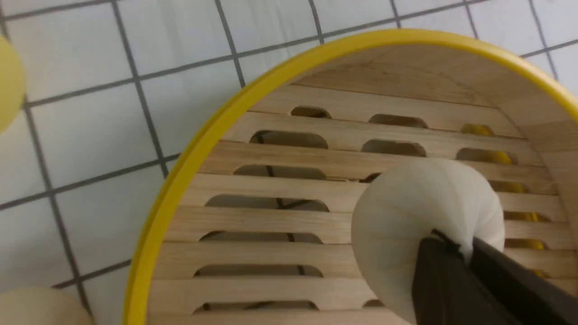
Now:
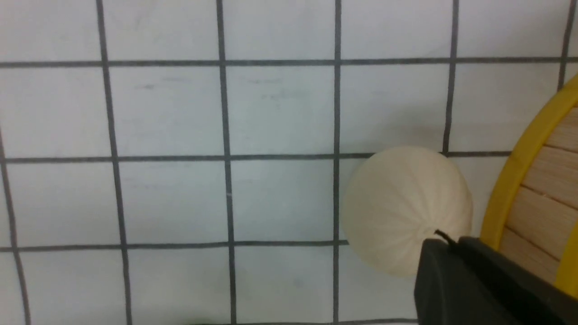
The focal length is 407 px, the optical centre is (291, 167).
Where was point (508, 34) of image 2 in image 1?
[101, 154]
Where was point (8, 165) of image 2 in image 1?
out of view
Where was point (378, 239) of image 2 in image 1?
out of view
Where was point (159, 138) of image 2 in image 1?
out of view
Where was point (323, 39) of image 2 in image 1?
out of view
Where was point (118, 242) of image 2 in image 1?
out of view
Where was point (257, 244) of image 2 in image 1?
out of view
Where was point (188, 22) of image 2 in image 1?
out of view
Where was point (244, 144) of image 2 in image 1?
out of view
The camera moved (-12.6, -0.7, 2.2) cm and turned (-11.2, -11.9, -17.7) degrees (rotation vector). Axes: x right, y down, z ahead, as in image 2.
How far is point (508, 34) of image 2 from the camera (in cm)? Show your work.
Same point in image 1: (101, 154)
Lens distortion: small
With the camera's turn undone = (101, 154) rotated by (11.2, 11.9, 17.7) degrees = (214, 34)
Shift in x = 214 - 508 = -294 px
Pixels from centre = 214 - 291 = -77 px
Depth = (focal length · move right - pixels from centre · move ahead) / shift = (407 · (-12.6) - (-77) · 2.2) / (-294) = (-5128.2 - (-169.4)) / (-294) = -4958.8 / (-294) = 16.9 cm
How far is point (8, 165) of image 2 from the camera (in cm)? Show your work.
Same point in image 1: out of view, so can't triangulate
Estimated depth ≈ 17.7 cm
